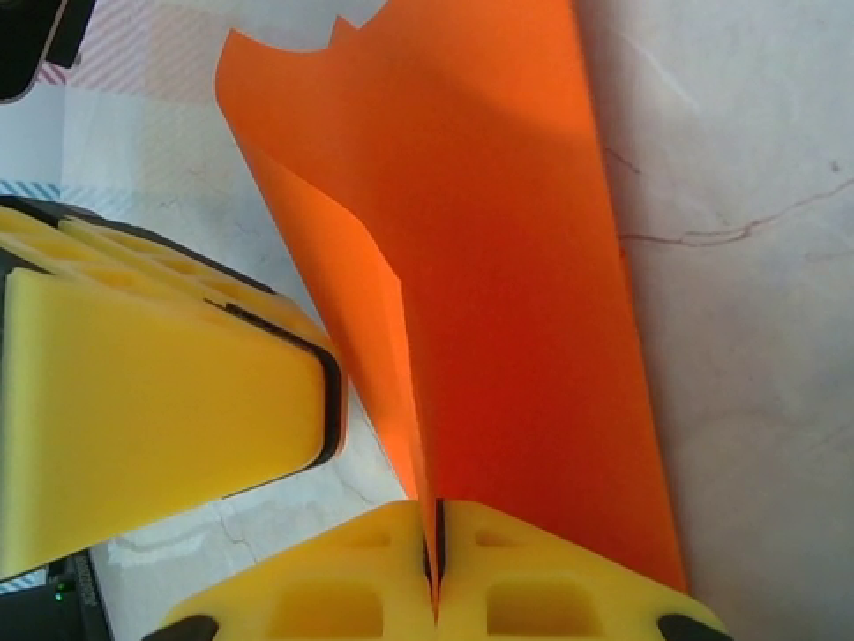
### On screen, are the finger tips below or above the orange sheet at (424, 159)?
below

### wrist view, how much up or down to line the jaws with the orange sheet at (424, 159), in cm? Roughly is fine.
up 4 cm

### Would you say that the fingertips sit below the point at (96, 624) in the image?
no

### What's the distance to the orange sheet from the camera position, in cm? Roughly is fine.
11 cm

